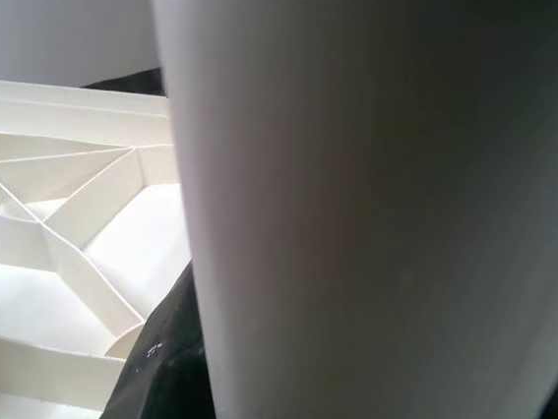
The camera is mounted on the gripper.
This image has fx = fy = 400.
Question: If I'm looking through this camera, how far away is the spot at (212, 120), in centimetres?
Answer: 4.3 centimetres

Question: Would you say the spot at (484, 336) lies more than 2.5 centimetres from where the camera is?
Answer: yes

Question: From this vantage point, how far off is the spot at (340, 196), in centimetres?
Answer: 4.5 centimetres

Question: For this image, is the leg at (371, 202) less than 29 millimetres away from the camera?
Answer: no

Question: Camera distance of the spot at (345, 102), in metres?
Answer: 0.041 metres

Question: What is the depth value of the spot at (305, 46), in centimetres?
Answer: 3.9 centimetres

